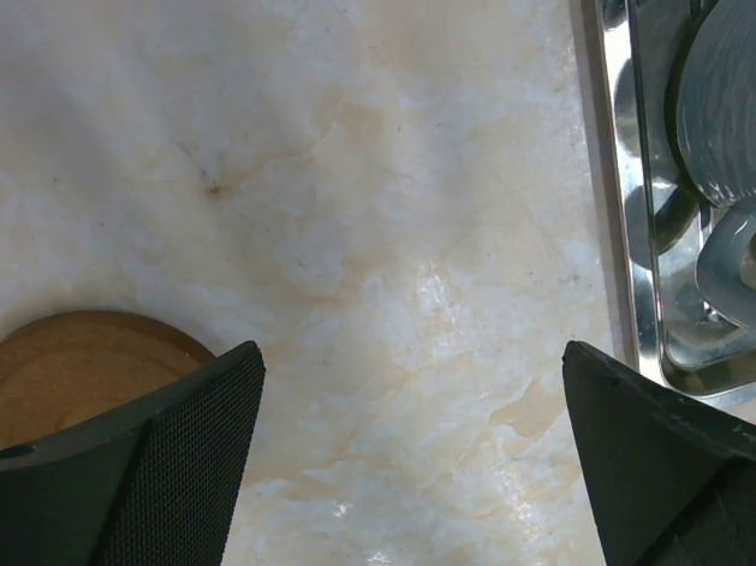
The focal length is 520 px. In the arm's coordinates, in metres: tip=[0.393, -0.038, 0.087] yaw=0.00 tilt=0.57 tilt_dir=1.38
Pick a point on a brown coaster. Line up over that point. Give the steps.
Brown coaster: at (79, 361)
Spot straight below the gripper: (392, 284)
Gap right in the image ≈ -0.121 m
Gap up in the image ≈ -0.024 m
Image right, in the arm's axes = (cos(yaw), sin(yaw)) = (cos(0.00), sin(0.00)) = (1.000, 0.000)
Image up, in the arm's axes = (-sin(yaw), cos(yaw)) = (0.000, 1.000)
Move = gap right × image right + gap up × image up = -0.121 × (1.000, 0.000) + (-0.024) × (0.000, 1.000) = (-0.121, -0.024) m
Target = tip + move = (0.393, -0.038) + (-0.121, -0.024) = (0.272, -0.062) m
Length of the move = √((-0.121)² + (-0.024)²) = 0.123 m
Already lined up (within 0.02 m)? 0.123 ≥ 0.02, so no
